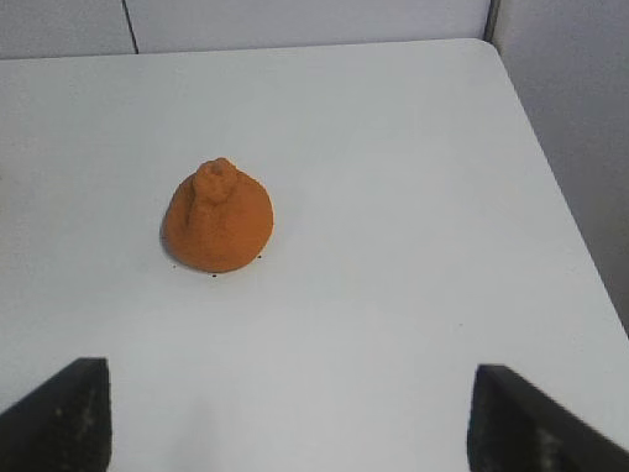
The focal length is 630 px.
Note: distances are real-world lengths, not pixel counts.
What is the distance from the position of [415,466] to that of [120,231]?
28.8cm

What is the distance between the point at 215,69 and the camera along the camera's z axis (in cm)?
67.8

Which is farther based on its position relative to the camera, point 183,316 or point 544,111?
point 544,111

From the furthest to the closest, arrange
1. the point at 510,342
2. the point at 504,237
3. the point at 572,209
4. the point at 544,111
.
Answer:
the point at 572,209, the point at 544,111, the point at 504,237, the point at 510,342

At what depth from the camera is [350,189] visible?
537mm

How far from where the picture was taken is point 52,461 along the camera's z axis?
9.2cm

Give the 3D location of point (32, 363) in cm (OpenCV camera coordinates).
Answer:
(-18.7, 8.5, 41.6)

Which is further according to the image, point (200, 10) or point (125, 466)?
point (200, 10)

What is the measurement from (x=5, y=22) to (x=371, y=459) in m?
0.585

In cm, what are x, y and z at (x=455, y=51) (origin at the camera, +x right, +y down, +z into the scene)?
(15.2, -20.0, 69.6)

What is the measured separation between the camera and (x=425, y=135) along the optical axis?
0.589 meters

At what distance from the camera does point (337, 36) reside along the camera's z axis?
2.299ft

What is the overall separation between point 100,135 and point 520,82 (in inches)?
18.05

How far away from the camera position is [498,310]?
445 millimetres

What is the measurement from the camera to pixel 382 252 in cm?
48.5

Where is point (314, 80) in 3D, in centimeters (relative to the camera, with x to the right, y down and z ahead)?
(0.0, -16.1, 65.9)

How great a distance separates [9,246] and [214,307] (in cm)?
18.0

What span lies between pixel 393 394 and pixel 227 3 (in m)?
0.456

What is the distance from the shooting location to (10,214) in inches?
20.42

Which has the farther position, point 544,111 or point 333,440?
point 544,111

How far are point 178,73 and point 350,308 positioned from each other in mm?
361

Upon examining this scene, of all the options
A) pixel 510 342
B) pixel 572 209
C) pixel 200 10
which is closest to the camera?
pixel 510 342

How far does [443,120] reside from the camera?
1.990 ft
